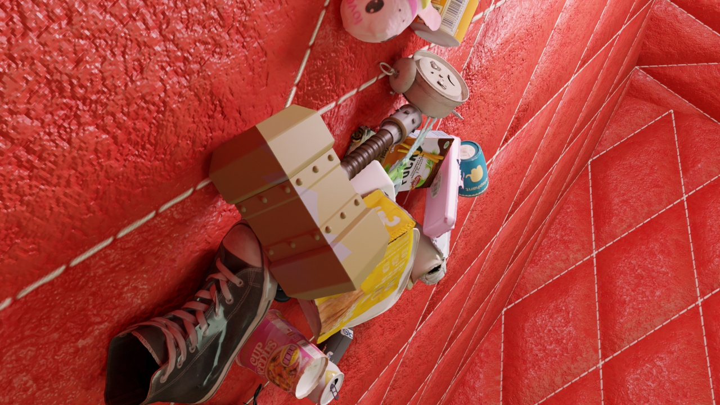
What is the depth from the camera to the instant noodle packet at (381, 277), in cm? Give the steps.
Opposite edges: (403, 208), (318, 343)
Actual size across the line of sight ≈ 22.5 cm
Size in pixels = √((403 − 318)² + (343 − 208)²) = 160 px
Focal length ≈ 520 px
Distance = focal length × actual size ÷ size in pixels = 520 × 22.5 ÷ 160 = 73.1 cm
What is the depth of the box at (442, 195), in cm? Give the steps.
Opposite edges: (450, 135), (444, 258)
Actual size across the line of sight ≈ 22.9 cm
Size in pixels = √((450 − 444)² + (258 − 135)²) = 123 px
Distance = focal length × actual size ÷ size in pixels = 520 × 22.9 ÷ 123 = 96.8 cm
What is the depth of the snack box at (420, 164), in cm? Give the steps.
Opposite edges: (431, 130), (400, 190)
Actual size across the line of sight ≈ 11.3 cm
Size in pixels = √((431 − 400)² + (190 − 130)²) = 68 px
Distance = focal length × actual size ÷ size in pixels = 520 × 11.3 ÷ 68 = 86.4 cm
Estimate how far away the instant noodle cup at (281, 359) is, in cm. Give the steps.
Opposite edges: (252, 333), (319, 380)
Actual size across the line of sight ≈ 12.0 cm
Size in pixels = √((319 − 252)² + (380 − 333)²) = 82 px
Distance = focal length × actual size ÷ size in pixels = 520 × 12.0 ÷ 82 = 76.1 cm
